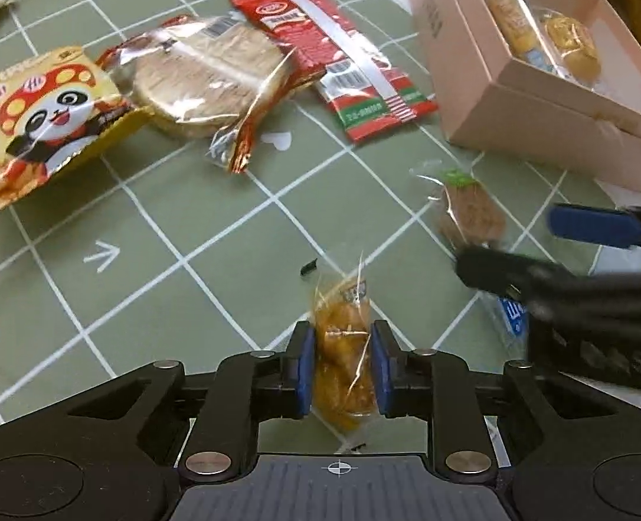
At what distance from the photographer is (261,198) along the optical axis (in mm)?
197

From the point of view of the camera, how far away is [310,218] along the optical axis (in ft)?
0.654

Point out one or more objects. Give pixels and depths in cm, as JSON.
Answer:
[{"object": "small orange snack packet", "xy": [343, 358], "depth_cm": 13.7}]

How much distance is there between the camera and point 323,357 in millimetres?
138

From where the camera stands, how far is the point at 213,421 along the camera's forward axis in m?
0.075

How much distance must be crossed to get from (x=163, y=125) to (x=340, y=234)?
0.319 feet

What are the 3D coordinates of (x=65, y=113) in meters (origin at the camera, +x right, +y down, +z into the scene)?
(-0.108, -0.059, 0.155)

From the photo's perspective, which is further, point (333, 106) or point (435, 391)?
point (333, 106)

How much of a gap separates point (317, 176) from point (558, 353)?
0.445ft

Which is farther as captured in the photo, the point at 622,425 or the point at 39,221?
the point at 39,221

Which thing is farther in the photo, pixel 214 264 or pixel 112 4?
pixel 112 4

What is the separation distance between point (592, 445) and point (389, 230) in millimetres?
156

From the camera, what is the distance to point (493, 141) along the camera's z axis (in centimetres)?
24.0

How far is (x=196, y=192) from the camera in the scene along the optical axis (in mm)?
190

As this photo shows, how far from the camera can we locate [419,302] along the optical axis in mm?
196

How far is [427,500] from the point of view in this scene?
0.180 ft

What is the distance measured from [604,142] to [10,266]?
0.333 metres

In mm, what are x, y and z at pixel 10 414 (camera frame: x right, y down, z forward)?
(-118, 61, 130)
